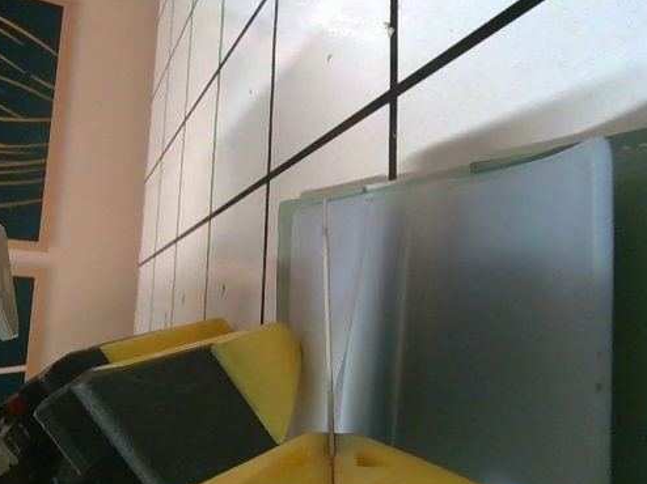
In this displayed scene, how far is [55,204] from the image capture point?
2.078 feet

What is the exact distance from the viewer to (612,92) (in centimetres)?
9.2

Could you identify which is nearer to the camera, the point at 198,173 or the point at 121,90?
the point at 198,173

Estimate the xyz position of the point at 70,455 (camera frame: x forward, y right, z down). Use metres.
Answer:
(0.126, -0.064, 0.054)

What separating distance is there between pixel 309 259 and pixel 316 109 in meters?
0.062

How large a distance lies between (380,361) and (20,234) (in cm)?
60.8

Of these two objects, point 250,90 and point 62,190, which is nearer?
point 250,90

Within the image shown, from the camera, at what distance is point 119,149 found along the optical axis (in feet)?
2.206

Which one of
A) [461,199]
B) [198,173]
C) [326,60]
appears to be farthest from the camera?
[198,173]

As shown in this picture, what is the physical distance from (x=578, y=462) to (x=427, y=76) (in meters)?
0.100

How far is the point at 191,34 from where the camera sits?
0.445 m

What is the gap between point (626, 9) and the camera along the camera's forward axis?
9.2cm

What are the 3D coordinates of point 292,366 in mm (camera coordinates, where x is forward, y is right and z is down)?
(166, -10, 41)

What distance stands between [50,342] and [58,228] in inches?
5.44

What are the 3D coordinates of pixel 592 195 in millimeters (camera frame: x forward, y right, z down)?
(86, 45, -8)

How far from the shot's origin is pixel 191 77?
1.404ft

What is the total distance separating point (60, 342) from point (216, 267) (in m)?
0.410

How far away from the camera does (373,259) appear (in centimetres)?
14.5

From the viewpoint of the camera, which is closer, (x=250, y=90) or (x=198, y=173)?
(x=250, y=90)

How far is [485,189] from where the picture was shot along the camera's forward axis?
0.110m

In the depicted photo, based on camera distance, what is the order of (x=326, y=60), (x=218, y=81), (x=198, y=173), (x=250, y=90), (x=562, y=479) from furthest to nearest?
(x=198, y=173)
(x=218, y=81)
(x=250, y=90)
(x=326, y=60)
(x=562, y=479)

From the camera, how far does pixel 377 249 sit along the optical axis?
0.143 meters
